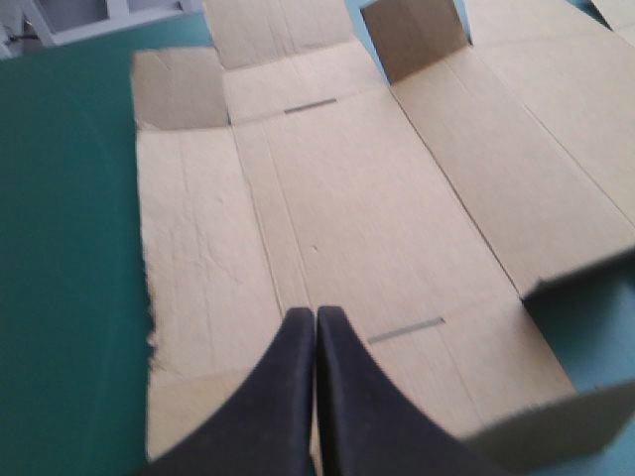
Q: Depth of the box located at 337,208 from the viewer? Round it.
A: ~44 centimetres.
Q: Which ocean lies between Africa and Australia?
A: The Indian Ocean
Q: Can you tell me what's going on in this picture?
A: Brown cardboard with creases and flaps lies opened out on a dark green surface, with dark gripper fingers pointing in from the bottom edge.
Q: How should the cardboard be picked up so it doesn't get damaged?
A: Grip it gently by an edge and lift slowly so it doesn't bend or tear.
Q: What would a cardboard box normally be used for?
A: It is normally used for packing, storing or shipping things.
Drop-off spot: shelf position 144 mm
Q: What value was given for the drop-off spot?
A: 144 mm
